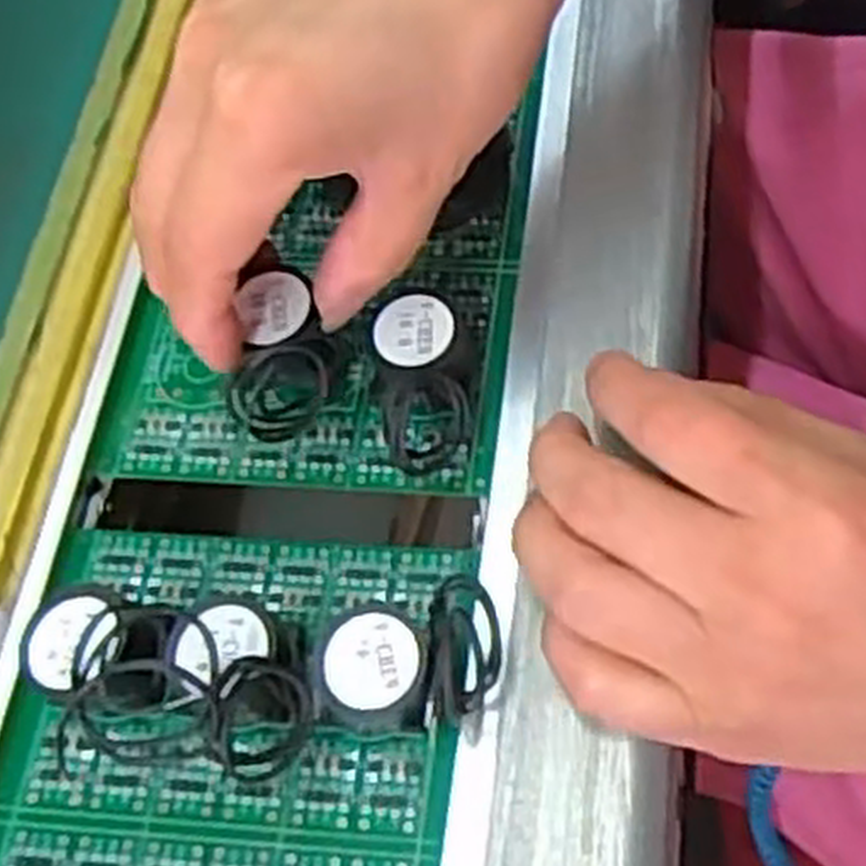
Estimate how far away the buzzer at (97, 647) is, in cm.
27.5
